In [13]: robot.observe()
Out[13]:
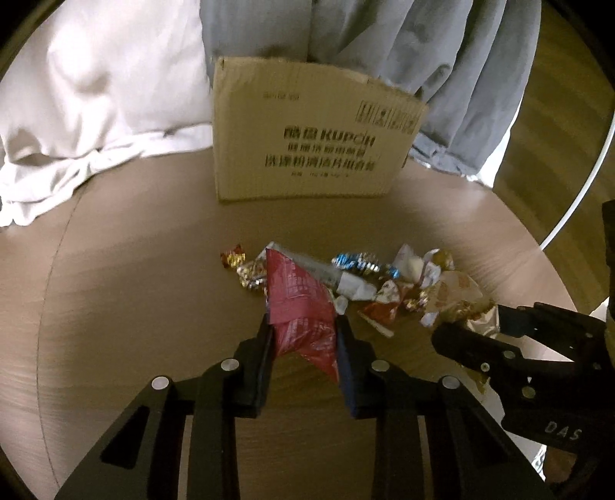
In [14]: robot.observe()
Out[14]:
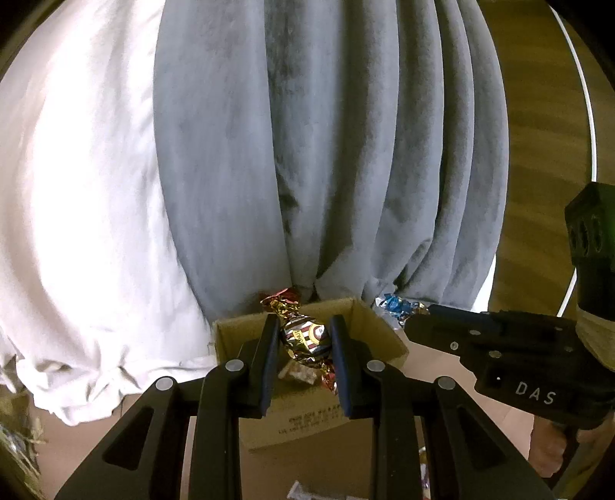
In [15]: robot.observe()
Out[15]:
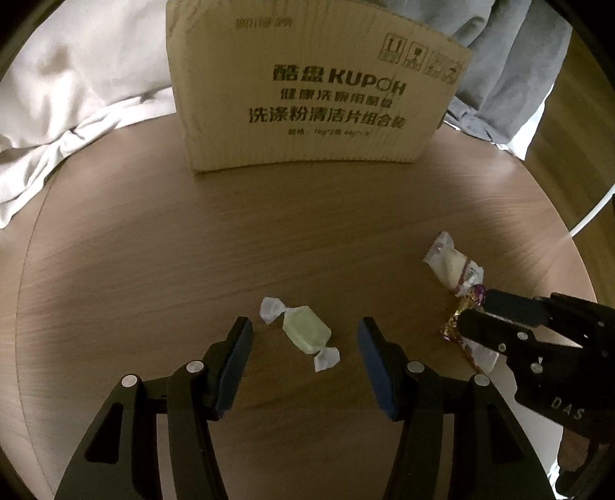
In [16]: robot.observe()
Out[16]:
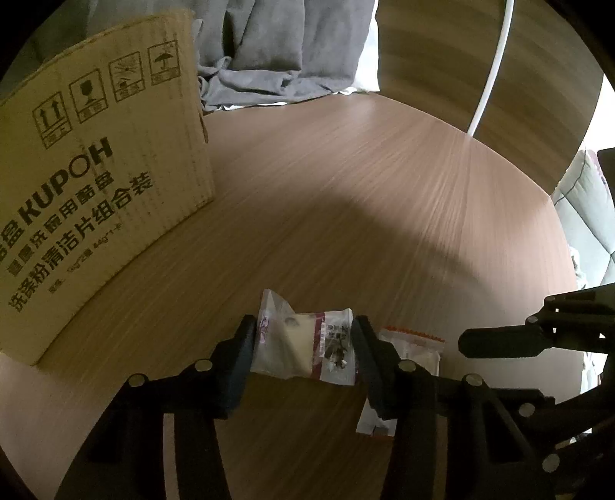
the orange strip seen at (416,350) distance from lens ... 11.4 centimetres.
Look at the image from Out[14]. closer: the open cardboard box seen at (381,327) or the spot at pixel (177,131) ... The spot at pixel (177,131).
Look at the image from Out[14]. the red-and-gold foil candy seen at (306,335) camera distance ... 11.3 centimetres.
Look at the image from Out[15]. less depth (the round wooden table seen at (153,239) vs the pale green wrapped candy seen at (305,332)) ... The pale green wrapped candy.
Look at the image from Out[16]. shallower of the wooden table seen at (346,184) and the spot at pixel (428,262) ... The spot at pixel (428,262).
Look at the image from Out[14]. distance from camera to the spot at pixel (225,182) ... 26.6 centimetres.
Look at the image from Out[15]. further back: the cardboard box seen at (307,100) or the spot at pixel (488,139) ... The spot at pixel (488,139).
